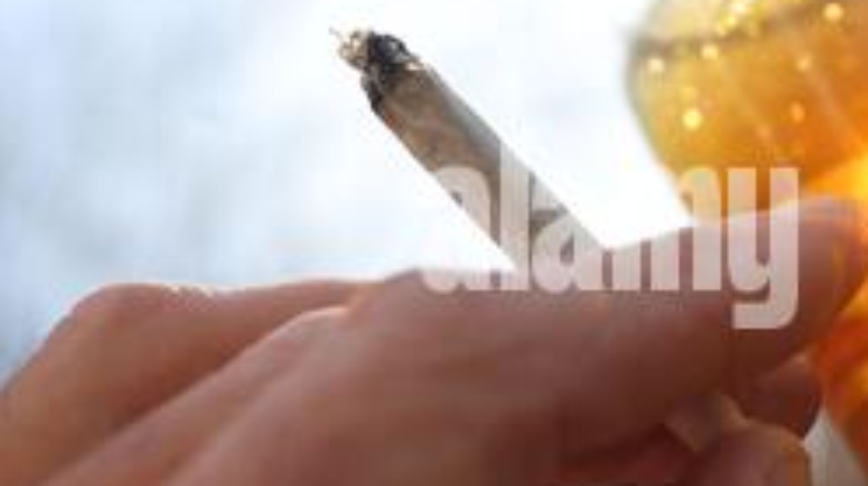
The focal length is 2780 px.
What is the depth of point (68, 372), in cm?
31.5
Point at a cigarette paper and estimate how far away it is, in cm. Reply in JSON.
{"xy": [498, 166], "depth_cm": 30.2}
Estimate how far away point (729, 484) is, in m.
0.27
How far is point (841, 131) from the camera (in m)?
0.31
